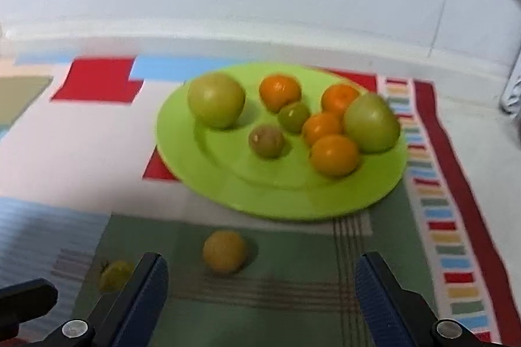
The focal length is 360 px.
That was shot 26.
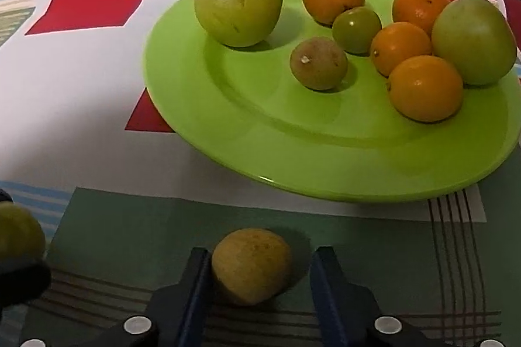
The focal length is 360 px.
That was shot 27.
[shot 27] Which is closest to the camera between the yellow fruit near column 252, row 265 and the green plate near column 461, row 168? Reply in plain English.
Between the yellow fruit near column 252, row 265 and the green plate near column 461, row 168, the one more in the foreground is the yellow fruit.
